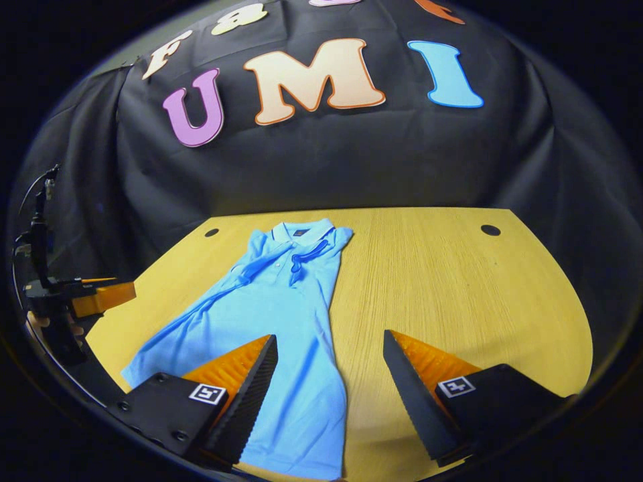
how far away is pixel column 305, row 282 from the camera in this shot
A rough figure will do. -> Around 0.38 m.
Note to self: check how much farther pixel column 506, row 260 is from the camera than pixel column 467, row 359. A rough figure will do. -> Around 0.13 m.
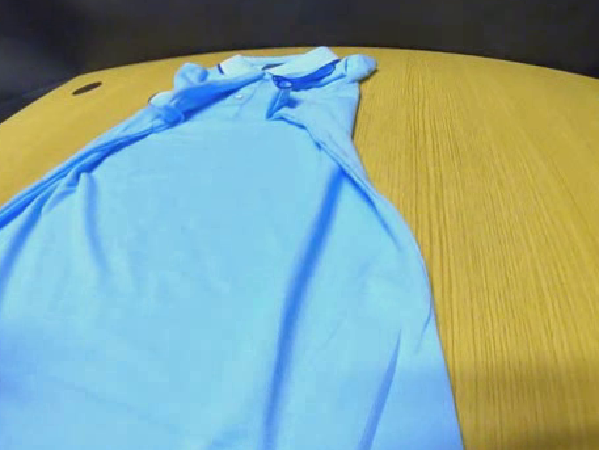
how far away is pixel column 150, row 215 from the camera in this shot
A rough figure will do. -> Around 0.29 m.
